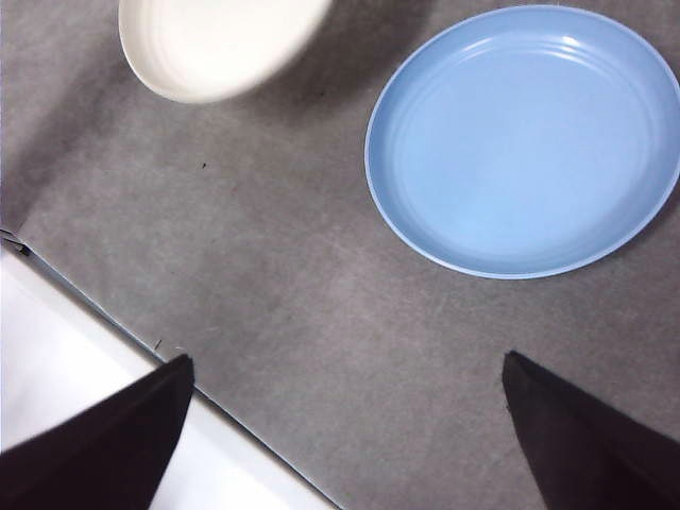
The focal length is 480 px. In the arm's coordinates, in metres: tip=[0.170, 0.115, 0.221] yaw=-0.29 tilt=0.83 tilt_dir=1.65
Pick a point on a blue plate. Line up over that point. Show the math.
Blue plate: pixel (526, 139)
Where the gripper would land: (464, 417)
Offset right in the image: about 0.060 m
Offset up in the image: about 0.185 m
Image right, in the arm's axes = (cos(yaw), sin(yaw)) = (cos(-0.29), sin(-0.29)) = (0.958, -0.286)
Image up, in the arm's axes = (-sin(yaw), cos(yaw)) = (0.286, 0.958)
Move = offset right * image right + offset up * image up = 0.060 * (0.958, -0.286) + 0.185 * (0.286, 0.958) = (0.110, 0.160) m
Target = tip + move = (0.170, 0.115) + (0.110, 0.160) = (0.280, 0.275) m
Length of the move = sqrt(0.110^2 + 0.160^2) = 0.194 m
Lined up before moving (within 0.02 m)? 0.194 >= 0.02, so no
